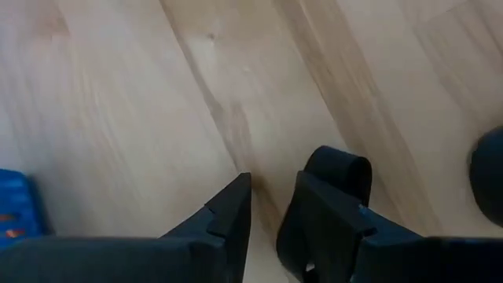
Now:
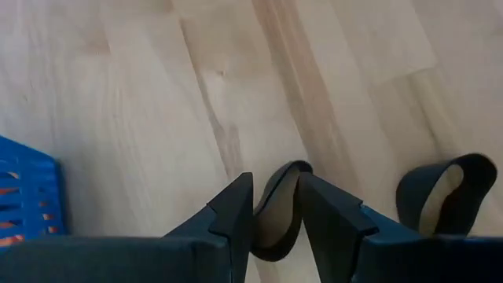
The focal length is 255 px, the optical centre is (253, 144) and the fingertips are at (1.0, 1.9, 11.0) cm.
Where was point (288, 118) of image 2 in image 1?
[307, 80]
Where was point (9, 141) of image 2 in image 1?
out of view
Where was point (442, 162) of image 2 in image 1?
out of view
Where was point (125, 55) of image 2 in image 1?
[85, 29]
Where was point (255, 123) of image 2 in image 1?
[263, 93]
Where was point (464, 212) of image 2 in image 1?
out of view
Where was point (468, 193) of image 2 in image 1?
out of view
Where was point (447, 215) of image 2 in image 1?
out of view
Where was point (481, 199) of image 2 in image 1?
out of view
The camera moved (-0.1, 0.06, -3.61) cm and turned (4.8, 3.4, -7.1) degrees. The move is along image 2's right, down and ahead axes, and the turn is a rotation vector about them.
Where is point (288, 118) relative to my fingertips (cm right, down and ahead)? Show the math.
Same point in image 1: (307, 80)
Lens distortion: small
With the camera's turn undone = (307, 80) rotated by (-4.8, -3.4, 7.1) degrees = (297, 109)
Shift in x = 297 − 288 = 9 px, too small to triangulate
Estimated depth ≈ 15.1 cm
Right of the camera = (x − centre x) × depth ÷ focal length = (288 − 253) × 15.1 ÷ 255 = 2.1 cm
Down from the camera = (y − centre y) × depth ÷ focal length = (118 − 144) × 15.1 ÷ 255 = -1.5 cm
From the fingertips = (right, down, depth) − fingertips = (2.1, -1.5, 15.1) − (1.0, 1.9, 11.0) = (1.1, -3.4, 4.1) cm
Between the fingers? no
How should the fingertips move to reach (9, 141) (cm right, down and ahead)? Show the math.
Same point in image 1: out of view, so can't triangulate
Estimated depth ≈ 11.8 cm
Right of the camera = (x − centre x) × depth ÷ focal length = (9 − 253) × 11.8 ÷ 255 = -11.3 cm
Down from the camera = (y − centre y) × depth ÷ focal length = (141 − 144) × 11.8 ÷ 255 = -0.1 cm
From the fingertips = (right, down, depth) − fingertips = (-11.3, -0.1, 11.8) − (1.0, 1.9, 11.0) = (-12.3, -2.0, 0.8) cm
Between the fingers? no
